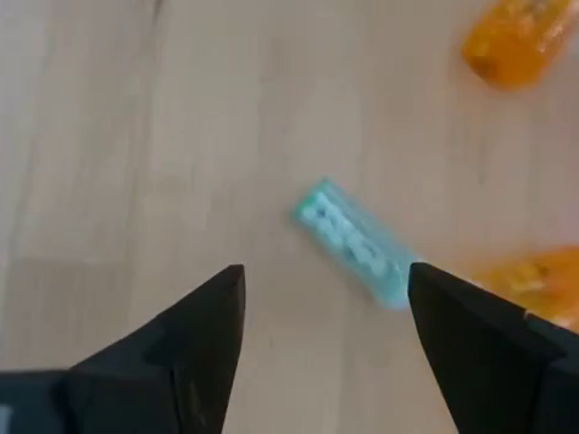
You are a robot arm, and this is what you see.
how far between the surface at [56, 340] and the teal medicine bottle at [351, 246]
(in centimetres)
Estimated: 13.3 centimetres.
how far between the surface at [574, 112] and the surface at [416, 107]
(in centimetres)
Estimated: 9.6 centimetres.
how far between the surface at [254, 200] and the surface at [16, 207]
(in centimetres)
Estimated: 10.0 centimetres.
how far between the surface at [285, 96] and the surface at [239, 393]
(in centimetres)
Estimated: 13.9 centimetres.
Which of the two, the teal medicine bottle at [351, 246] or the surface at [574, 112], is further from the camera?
It would be the surface at [574, 112].
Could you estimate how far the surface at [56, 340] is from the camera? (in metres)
Roughly 0.164 metres.
